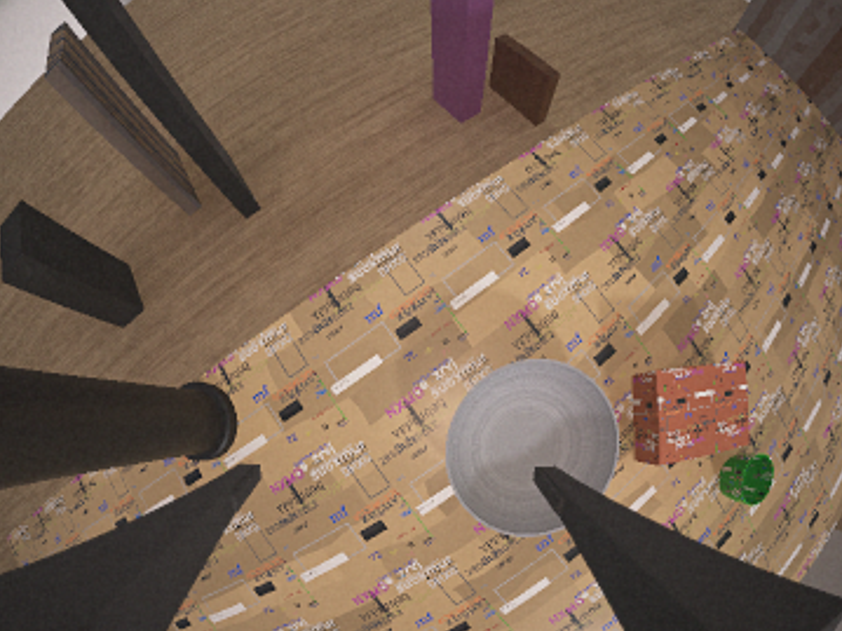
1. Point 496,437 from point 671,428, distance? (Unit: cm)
18.0 centimetres
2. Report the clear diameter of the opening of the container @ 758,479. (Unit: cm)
5.8 centimetres
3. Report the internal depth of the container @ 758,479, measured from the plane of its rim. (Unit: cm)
4.5 centimetres
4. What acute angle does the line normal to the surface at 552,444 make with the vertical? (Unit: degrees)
2°
